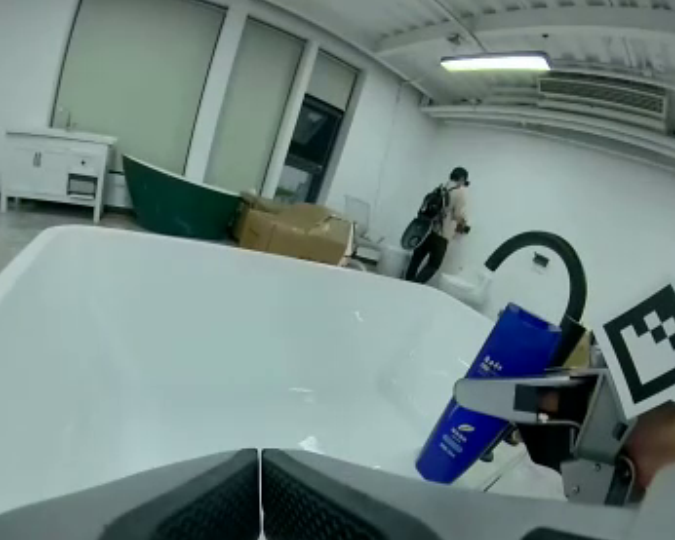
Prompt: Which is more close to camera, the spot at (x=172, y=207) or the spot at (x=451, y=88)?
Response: the spot at (x=172, y=207)

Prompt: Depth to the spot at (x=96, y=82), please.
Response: approx. 2.11 meters

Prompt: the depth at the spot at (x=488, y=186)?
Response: approx. 3.72 meters

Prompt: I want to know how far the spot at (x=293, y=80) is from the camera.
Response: approx. 3.27 meters

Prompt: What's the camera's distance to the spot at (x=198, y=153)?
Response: approx. 2.89 meters

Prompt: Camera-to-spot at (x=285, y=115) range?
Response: approx. 3.33 meters

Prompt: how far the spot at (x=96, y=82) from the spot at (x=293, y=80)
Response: approx. 2.16 meters

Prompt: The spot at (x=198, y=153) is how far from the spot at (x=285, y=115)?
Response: approx. 1.13 meters

